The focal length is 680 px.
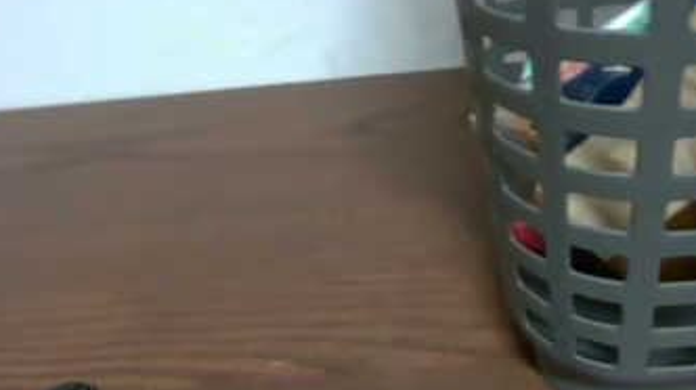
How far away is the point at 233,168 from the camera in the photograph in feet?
1.69

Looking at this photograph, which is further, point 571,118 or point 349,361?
point 349,361

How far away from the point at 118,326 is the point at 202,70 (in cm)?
30.9

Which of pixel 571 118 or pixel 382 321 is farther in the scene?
pixel 382 321

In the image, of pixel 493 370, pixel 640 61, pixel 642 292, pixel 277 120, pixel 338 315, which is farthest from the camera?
pixel 277 120

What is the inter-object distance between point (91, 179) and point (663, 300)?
42.8 centimetres

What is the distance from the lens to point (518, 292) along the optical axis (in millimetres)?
273

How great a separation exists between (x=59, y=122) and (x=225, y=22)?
0.17m

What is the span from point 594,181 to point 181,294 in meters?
0.26

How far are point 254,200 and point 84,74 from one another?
10.45 inches

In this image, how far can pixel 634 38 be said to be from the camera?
166 mm

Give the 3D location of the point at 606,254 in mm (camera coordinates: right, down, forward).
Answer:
(86, 20, 219)

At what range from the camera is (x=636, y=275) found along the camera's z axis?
22.1 cm

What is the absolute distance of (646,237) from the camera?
0.21 meters

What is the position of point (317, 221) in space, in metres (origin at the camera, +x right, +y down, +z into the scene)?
(-0.018, 0.017, 0.441)

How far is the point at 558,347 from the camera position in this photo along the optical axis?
26.8 centimetres

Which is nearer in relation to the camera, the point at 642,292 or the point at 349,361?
the point at 642,292

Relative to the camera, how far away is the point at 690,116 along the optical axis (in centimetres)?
17.8

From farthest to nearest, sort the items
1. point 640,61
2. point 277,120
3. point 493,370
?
point 277,120
point 493,370
point 640,61

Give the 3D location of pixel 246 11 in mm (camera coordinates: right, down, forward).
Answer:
(-85, -158, 597)

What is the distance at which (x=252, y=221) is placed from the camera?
449 mm

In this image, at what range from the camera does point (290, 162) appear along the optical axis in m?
0.51

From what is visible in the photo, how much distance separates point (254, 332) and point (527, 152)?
0.657 ft
